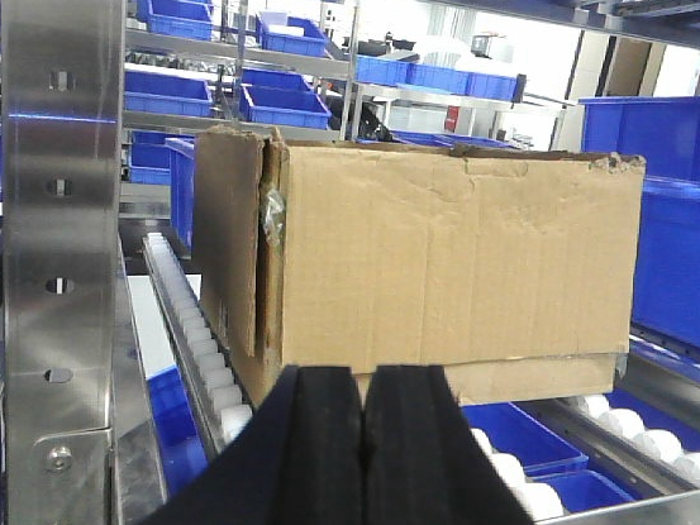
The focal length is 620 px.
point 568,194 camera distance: 47.4 cm
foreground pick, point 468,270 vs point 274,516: point 274,516
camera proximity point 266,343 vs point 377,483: point 377,483
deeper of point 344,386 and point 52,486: point 52,486
